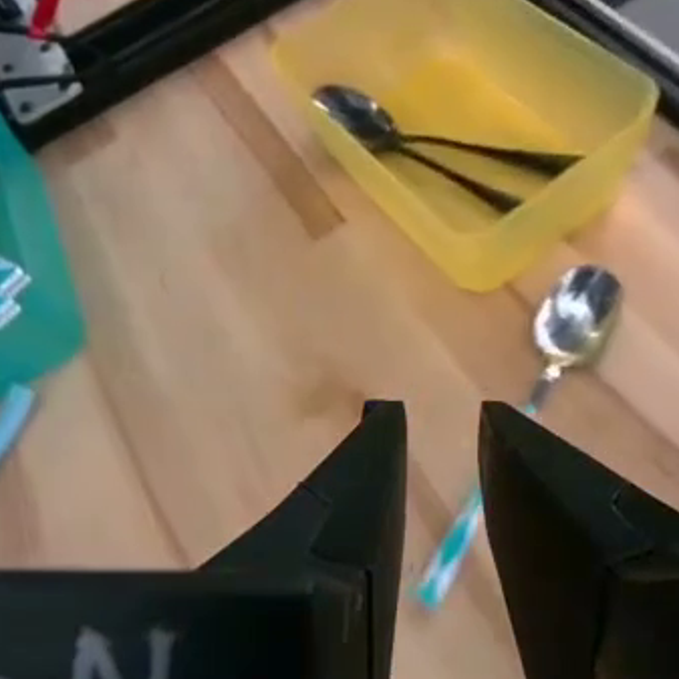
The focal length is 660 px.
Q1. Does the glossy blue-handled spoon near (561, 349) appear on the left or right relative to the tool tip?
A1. Right.

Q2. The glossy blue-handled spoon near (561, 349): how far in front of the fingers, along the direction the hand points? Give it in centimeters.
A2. 19.3 cm.

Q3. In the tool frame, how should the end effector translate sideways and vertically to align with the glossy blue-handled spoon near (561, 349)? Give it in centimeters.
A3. Right by 6.9 cm, then down by 6.6 cm.

